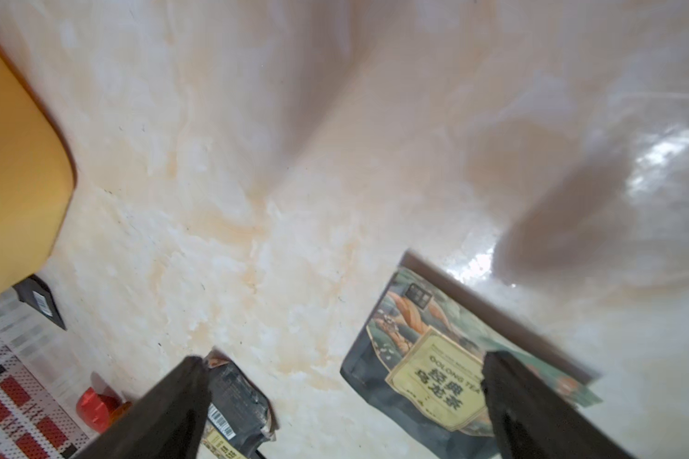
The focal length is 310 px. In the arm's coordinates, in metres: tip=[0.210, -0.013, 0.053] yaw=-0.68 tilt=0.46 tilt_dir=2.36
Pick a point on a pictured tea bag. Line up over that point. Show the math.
Pictured tea bag: at (440, 375)
Where the gripper would land: (394, 284)
Gap right in the picture ~ 0.024 m
Gap up in the picture ~ -0.041 m
Picture right, in the arm's axes = (cos(yaw), sin(yaw)) = (cos(-0.68), sin(-0.68)) = (0.778, -0.629)
Picture up, in the arm's axes = (-sin(yaw), cos(yaw)) = (0.629, 0.778)
Move = gap right * picture right + gap up * picture up = 0.024 * (0.778, -0.629) + (-0.041) * (0.629, 0.778) = (-0.007, -0.047) m
Target = tip + move = (0.210, -0.013) + (-0.007, -0.047) = (0.203, -0.060) m
Distance to move = sqrt((-0.007)**2 + (-0.047)**2) = 0.048 m
Lined up to begin with (within 0.02 m)? 0.048 >= 0.02, so no
